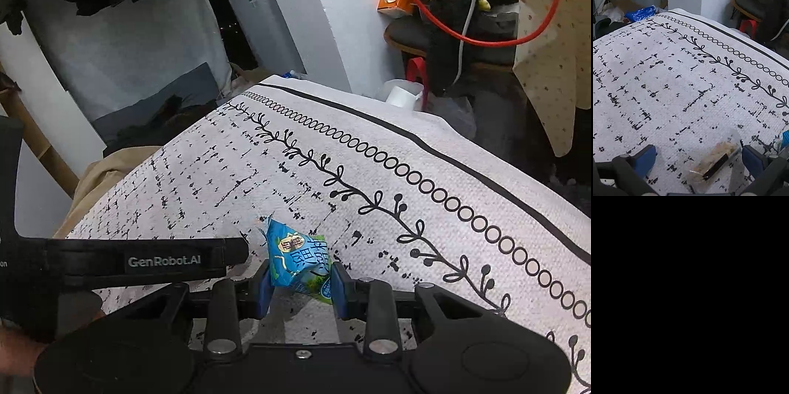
**Question:** depth from camera for point column 660, row 47
Give it in inches. Round it.
**Answer:** about 10 in

**Question:** What's the range from the camera to point column 709, row 33 in inches? Round it.
**Answer:** about 11 in

**Question:** quick check: point column 752, row 22 or the white patterned tablecloth seen at column 655, row 92 closer to cam?
**Answer:** the white patterned tablecloth seen at column 655, row 92

